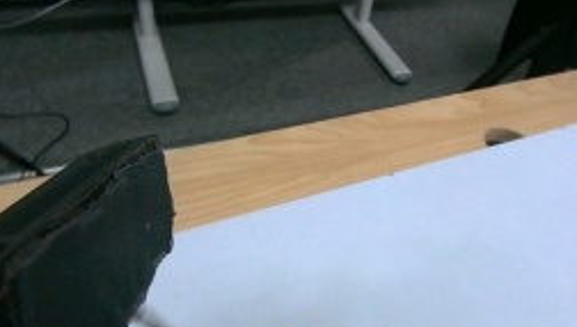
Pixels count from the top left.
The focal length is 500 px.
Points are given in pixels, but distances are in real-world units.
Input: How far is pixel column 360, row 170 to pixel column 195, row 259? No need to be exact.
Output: 16 centimeters
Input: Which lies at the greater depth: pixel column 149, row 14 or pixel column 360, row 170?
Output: pixel column 149, row 14
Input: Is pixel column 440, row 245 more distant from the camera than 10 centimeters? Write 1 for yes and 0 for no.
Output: 1
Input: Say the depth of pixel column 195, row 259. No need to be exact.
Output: 32 centimeters
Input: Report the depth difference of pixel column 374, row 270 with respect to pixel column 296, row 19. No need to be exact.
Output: -147 centimeters
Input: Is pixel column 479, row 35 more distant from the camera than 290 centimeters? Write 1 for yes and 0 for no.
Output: 0
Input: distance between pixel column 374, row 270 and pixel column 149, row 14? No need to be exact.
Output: 136 centimeters
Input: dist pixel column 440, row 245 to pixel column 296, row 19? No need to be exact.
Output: 157 centimeters
